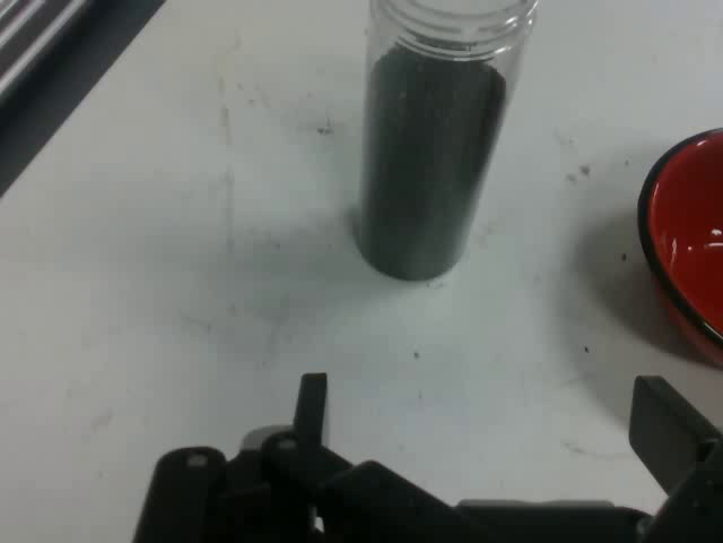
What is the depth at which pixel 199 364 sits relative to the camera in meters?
0.357

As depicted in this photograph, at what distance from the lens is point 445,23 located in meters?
0.246

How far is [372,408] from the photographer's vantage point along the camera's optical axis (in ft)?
1.141

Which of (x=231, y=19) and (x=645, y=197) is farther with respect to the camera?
(x=231, y=19)

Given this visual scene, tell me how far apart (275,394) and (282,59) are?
0.796 feet

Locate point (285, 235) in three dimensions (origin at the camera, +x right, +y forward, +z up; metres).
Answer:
(-0.045, 0.399, 0.020)

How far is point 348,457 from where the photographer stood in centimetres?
33.4

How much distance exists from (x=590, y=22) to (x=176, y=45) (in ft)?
0.974

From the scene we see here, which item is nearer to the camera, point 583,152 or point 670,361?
point 670,361

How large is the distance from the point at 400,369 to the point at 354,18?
0.894ft

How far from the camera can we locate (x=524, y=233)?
1.334ft

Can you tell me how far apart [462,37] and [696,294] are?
0.734 ft

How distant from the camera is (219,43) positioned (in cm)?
47.8

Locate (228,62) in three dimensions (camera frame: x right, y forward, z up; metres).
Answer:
(-0.091, 0.469, 0.142)

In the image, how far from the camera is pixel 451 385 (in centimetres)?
35.6

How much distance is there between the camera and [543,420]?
1.143ft

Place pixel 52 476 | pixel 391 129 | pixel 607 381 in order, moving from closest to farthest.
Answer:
pixel 391 129
pixel 52 476
pixel 607 381

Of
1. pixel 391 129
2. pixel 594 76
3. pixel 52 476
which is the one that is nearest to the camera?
pixel 391 129

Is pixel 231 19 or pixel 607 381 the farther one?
pixel 231 19

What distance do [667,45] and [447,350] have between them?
0.296 meters

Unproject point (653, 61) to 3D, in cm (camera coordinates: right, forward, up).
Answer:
(20.5, 48.5, 14.7)

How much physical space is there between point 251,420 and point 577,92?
308mm

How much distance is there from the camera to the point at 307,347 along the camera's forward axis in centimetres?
36.4
